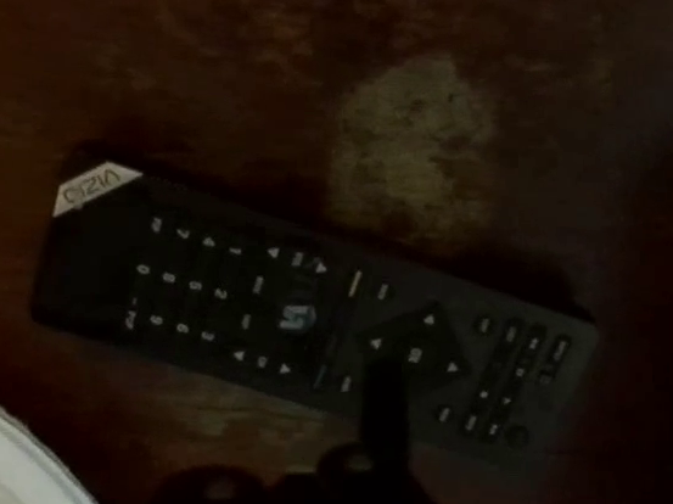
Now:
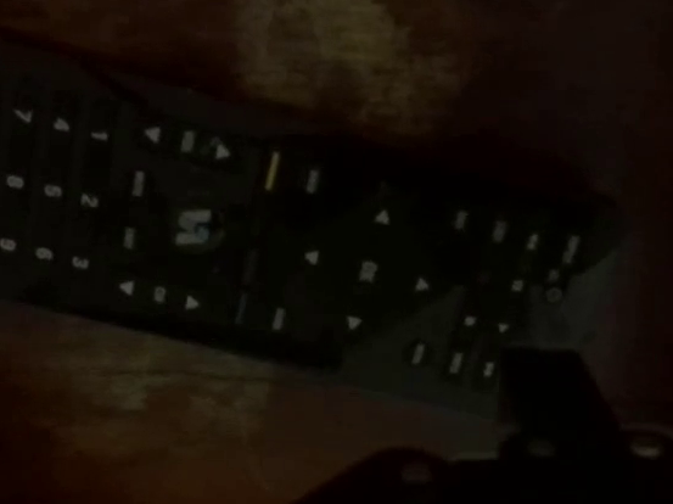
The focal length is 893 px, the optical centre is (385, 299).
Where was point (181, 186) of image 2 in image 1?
[288, 289]
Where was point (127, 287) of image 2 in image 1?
[239, 355]
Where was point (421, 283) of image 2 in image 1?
[452, 366]
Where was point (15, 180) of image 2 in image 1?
[169, 276]
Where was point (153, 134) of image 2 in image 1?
[274, 252]
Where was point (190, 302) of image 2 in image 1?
[283, 368]
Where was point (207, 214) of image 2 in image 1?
[304, 309]
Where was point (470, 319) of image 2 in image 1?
[484, 393]
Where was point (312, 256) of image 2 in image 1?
[376, 342]
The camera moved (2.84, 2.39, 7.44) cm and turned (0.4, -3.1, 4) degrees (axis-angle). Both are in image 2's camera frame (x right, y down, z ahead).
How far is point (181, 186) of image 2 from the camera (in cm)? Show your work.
Match in image 1: (288, 289)
Lens distortion: small
With the camera's turn undone = (288, 289) rotated by (-0.4, 3.1, -4) degrees = (336, 300)
Shift in x = 336 - 181 = 155 px
Pixels from centre = 336 - 385 = -49 px
Depth = (focal length * move right - pixels from centre * move ahead) / shift = (893 * 2.84 - (-49) * 7.44) / 155 = (2536.12 - (-364.56)) / 155 = 2900.68 / 155 = 18.7 cm
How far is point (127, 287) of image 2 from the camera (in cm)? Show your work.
Match in image 1: (239, 355)
Lens distortion: small
With the camera's turn undone = (239, 355) rotated by (-0.4, 3.1, -4) degrees = (293, 369)
Shift in x = 293 - 127 = 166 px
Pixels from centre = 293 - 385 = -92 px
Depth = (focal length * move right - pixels from centre * move ahead) / shift = (893 * 2.84 - (-92) * 7.44) / 166 = (2536.12 - (-684.48)) / 166 = 3220.6 / 166 = 19.4 cm
